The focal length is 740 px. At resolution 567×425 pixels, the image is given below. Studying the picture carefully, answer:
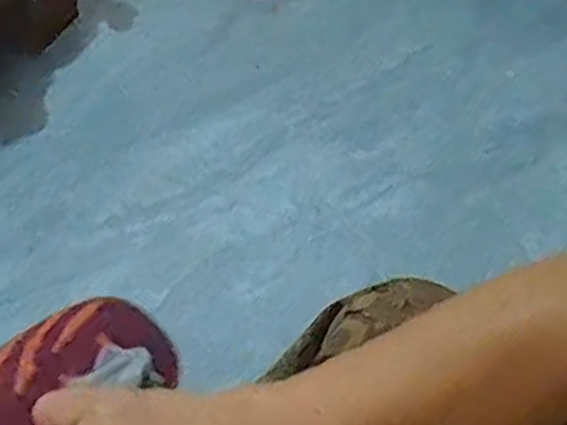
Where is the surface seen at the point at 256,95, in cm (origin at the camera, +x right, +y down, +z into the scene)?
(-4.6, -19.6, 123.4)

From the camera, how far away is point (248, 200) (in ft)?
3.415

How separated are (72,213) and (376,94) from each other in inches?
20.54

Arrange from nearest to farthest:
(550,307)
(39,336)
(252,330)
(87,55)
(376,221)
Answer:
(550,307)
(39,336)
(252,330)
(376,221)
(87,55)

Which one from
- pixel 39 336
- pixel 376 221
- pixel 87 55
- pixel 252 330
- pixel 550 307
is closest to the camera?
pixel 550 307

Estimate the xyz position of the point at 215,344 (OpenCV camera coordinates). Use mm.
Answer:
(-80, 156, 883)

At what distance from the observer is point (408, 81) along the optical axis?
1189mm

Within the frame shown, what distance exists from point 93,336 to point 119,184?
2.185 feet

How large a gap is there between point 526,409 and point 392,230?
28.04 inches

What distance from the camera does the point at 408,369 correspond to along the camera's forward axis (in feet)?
1.092

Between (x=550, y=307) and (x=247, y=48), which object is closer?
(x=550, y=307)

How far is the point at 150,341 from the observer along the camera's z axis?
0.411 meters

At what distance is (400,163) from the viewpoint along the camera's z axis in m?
1.067

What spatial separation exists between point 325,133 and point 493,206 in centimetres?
26.9

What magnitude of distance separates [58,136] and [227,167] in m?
0.264

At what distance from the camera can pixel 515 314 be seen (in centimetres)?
32.4

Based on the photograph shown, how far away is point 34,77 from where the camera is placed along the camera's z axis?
42.95 inches

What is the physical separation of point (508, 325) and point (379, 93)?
0.909 metres

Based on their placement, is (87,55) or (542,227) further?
(87,55)

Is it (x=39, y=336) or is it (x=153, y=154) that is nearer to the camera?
(x=39, y=336)

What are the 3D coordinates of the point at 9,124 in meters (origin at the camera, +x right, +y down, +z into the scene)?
(-0.404, -0.129, 1.089)

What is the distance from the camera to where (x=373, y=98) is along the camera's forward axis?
1.201 m

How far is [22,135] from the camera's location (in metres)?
1.096
